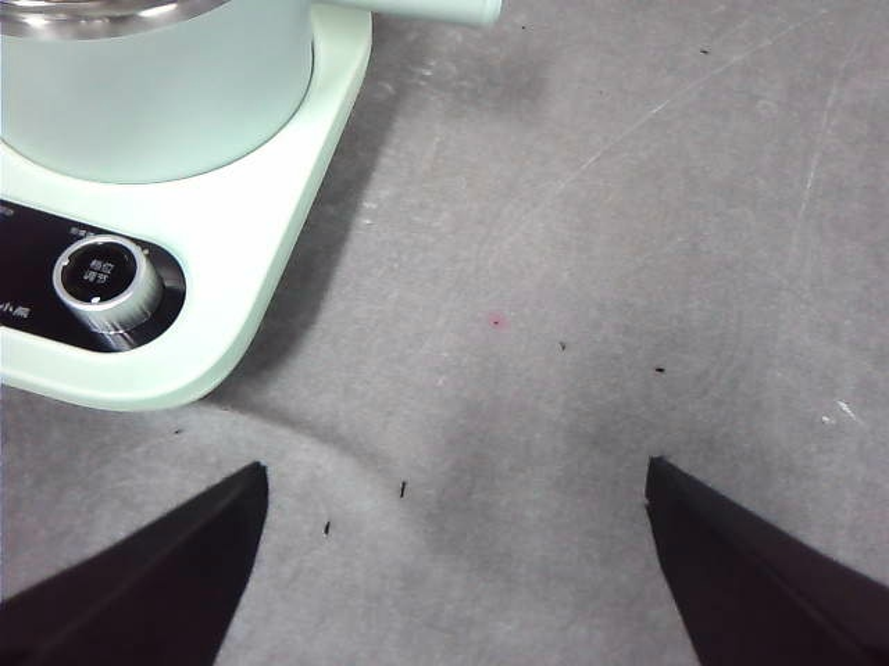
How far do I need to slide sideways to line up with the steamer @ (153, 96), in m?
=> 0.112 meters left or so.
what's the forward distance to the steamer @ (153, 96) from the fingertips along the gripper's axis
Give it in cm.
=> Roughly 14.4 centimeters ahead of the tips.
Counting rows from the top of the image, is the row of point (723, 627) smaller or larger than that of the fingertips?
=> The row number is larger for point (723, 627).
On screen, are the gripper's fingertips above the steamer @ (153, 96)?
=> No.
